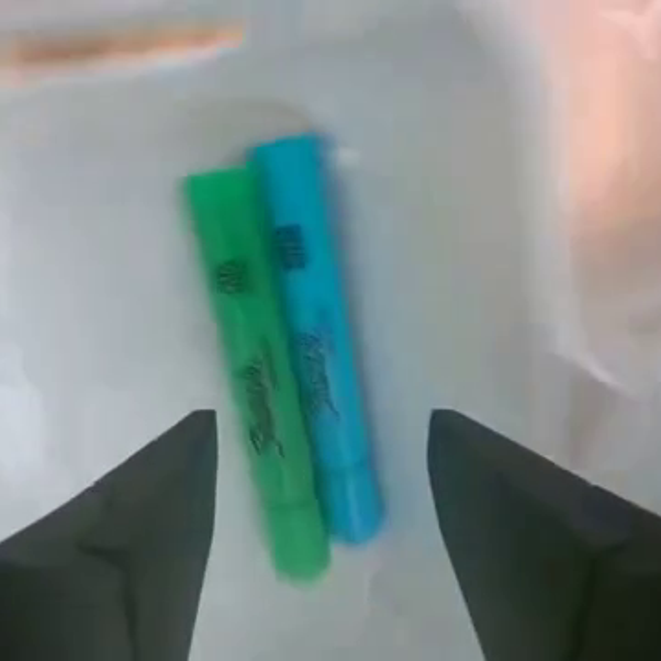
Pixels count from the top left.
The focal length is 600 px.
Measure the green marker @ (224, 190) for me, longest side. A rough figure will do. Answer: 12 centimetres
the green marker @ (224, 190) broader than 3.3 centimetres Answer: no
